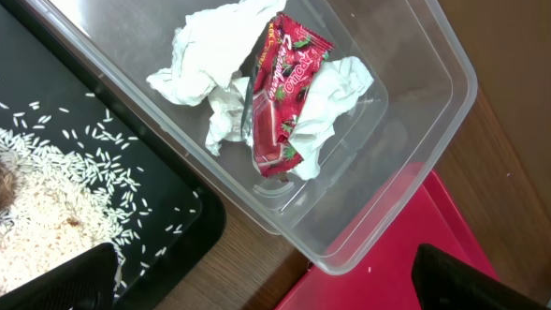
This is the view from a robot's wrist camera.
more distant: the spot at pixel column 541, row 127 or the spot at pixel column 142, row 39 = The spot at pixel column 541, row 127.
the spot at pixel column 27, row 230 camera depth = 20.4 centimetres.
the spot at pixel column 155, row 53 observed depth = 23.5 centimetres.
